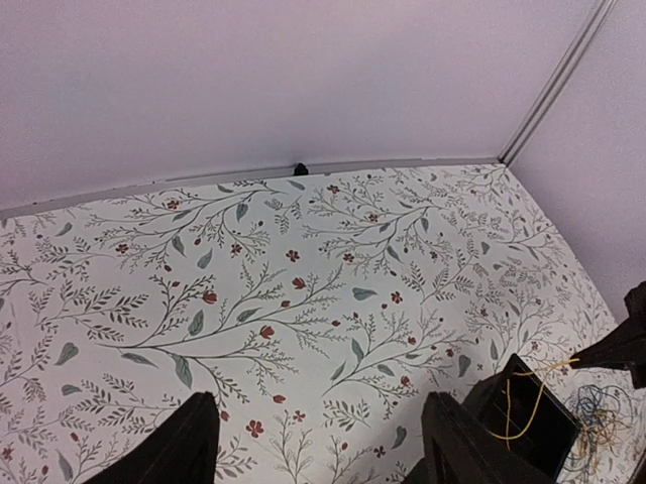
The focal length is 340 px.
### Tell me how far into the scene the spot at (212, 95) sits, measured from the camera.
around 39.2 cm

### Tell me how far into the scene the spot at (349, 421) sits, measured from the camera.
around 31.7 cm

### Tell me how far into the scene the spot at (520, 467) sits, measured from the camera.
around 5.1 cm

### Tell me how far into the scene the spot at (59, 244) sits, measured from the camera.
around 34.5 cm

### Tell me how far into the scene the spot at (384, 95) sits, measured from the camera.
around 49.8 cm

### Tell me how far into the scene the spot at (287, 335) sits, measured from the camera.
around 36.2 cm

